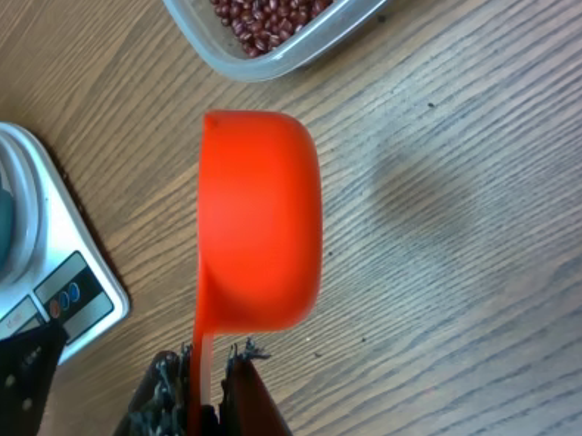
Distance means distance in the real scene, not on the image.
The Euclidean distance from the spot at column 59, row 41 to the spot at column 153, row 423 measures 40 cm.
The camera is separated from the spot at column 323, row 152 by 30 cm.
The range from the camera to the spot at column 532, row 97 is 26 cm.
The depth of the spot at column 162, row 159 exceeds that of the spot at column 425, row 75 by 7 cm.
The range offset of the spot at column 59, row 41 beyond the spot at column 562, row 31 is 12 cm.
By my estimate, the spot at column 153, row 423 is 6 cm from the camera.
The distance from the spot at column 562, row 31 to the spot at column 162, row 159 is 25 cm.
